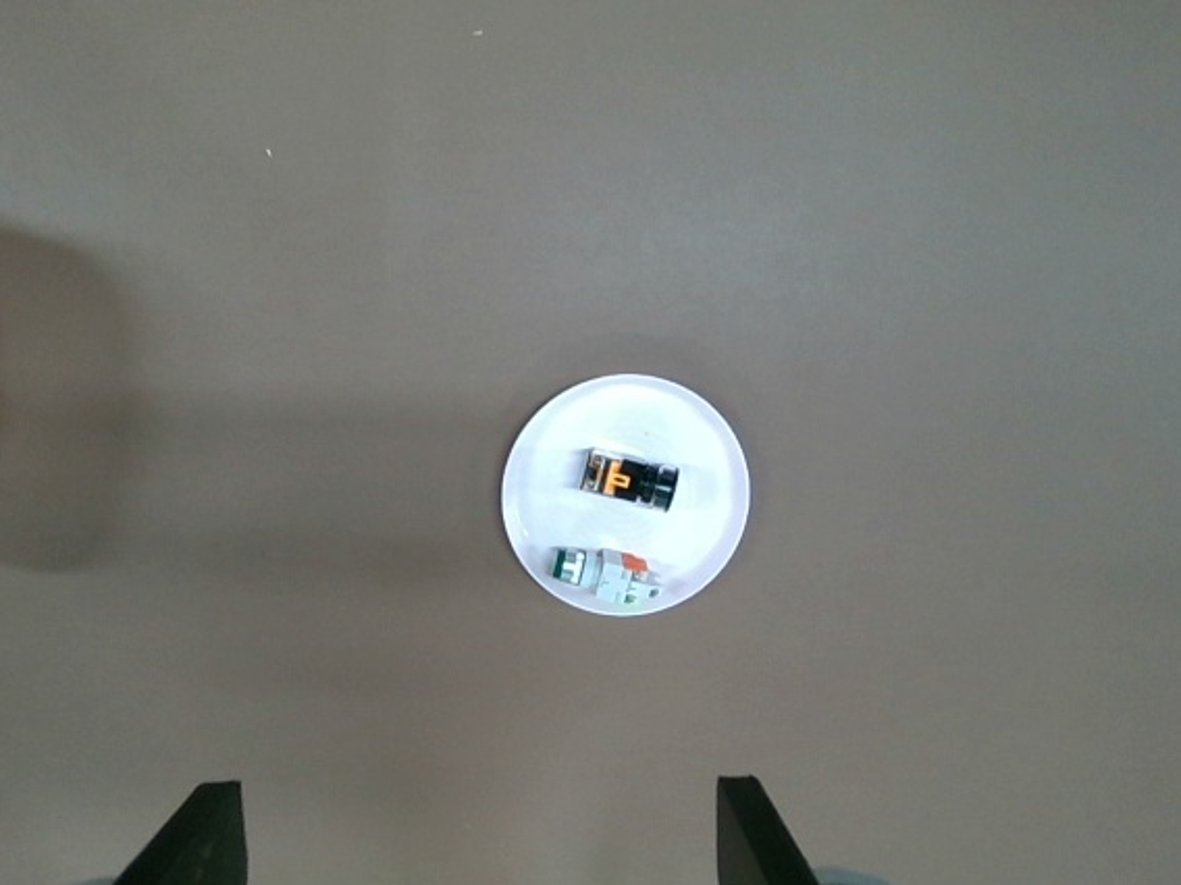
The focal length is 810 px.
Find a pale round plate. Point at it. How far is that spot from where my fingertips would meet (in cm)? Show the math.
Where the fingertips would meet: pixel (479, 794), depth ≈ 16.4 cm
Pale round plate: pixel (641, 416), depth ≈ 60.2 cm
Ahead = object depth - fingertip depth = 60.2 - 16.4 = 43.8 cm
Right of the fingertips ≈ 9.2 cm
Down from the fingertips ≈ -12.3 cm
Total distance = √(ahead² + right² + down²) = √(43.8² + 9.2² + (-12.3)²) = 46.4 cm
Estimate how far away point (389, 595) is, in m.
0.64
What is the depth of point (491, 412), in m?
0.61
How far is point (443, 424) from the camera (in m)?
0.61
